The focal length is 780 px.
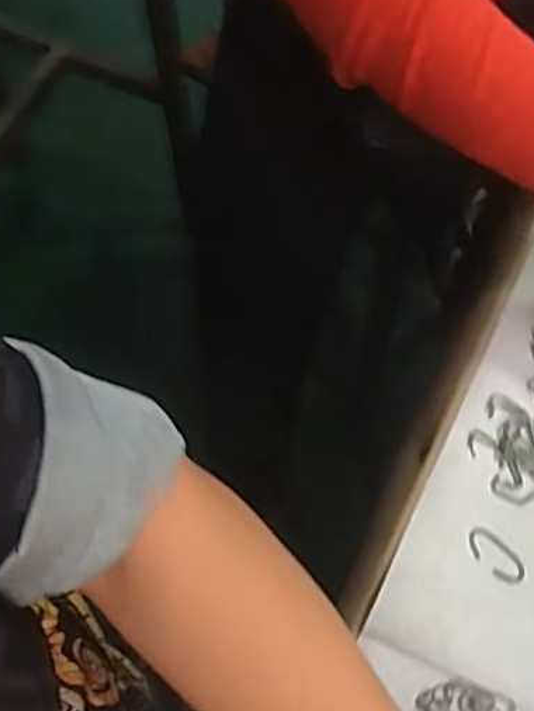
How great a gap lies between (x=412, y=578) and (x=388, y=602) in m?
0.021

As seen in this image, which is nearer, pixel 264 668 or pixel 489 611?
pixel 264 668

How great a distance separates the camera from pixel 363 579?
43.2 cm

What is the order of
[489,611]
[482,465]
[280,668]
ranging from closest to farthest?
[280,668], [489,611], [482,465]

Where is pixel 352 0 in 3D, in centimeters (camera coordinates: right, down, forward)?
(4.7, -18.9, 45.6)

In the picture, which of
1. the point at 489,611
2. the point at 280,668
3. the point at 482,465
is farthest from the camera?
the point at 482,465

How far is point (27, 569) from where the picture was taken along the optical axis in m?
0.272

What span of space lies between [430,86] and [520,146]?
60 millimetres

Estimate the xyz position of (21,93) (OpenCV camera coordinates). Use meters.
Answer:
(-0.371, -0.388, 1.267)

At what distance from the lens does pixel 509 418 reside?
0.479 metres

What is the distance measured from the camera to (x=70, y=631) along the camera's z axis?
438mm

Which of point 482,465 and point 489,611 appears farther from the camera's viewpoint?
point 482,465

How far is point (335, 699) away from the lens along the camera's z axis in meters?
0.293

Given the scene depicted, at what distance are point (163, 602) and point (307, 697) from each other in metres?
0.068

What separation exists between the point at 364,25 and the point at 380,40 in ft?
0.037

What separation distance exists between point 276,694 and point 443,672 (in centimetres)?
15.6

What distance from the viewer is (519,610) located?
42.7cm

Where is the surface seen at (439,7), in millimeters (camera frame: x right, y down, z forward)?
(90, -177, 435)

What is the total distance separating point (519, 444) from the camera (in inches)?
18.61

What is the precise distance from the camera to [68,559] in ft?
0.904

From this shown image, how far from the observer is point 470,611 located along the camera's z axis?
42.5cm

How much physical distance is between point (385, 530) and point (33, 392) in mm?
247
